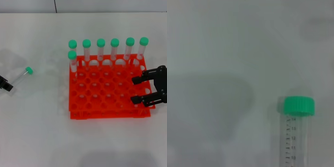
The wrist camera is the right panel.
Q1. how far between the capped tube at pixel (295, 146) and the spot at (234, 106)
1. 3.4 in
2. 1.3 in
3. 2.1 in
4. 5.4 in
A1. 3

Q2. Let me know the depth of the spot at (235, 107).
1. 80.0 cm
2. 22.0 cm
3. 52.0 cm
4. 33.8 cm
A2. 2

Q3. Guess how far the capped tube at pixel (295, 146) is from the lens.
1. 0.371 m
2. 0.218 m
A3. 2

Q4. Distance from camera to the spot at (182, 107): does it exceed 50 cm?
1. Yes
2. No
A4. 2

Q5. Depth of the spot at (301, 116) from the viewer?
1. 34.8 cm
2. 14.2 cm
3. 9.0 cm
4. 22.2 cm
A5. 4

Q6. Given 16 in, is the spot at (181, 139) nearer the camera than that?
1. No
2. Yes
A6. 2

